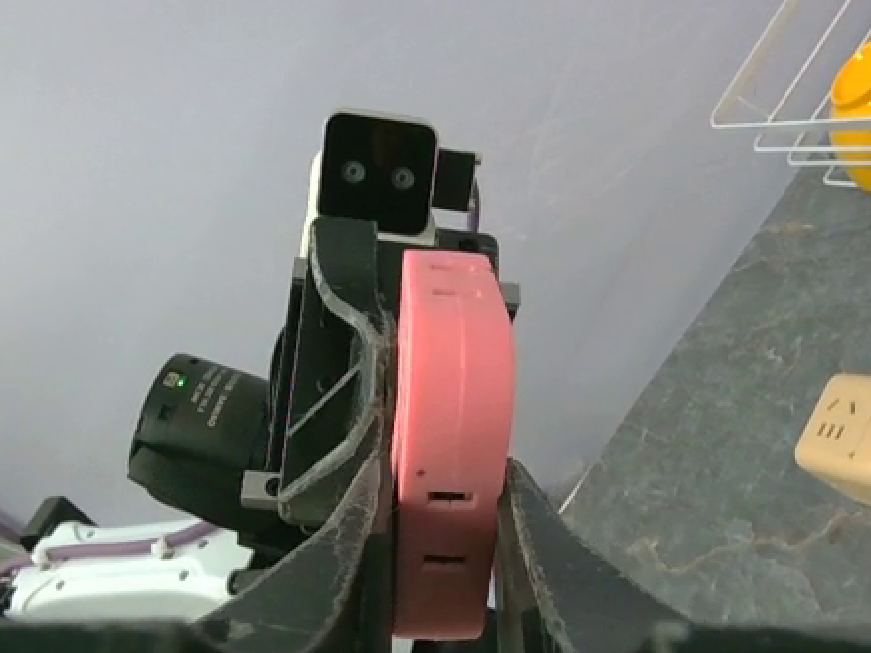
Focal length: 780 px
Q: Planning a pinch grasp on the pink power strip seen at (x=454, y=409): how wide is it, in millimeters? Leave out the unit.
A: 17
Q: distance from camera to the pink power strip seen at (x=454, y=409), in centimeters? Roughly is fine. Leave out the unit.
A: 11
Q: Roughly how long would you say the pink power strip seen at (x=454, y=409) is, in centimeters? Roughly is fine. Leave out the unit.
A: 7
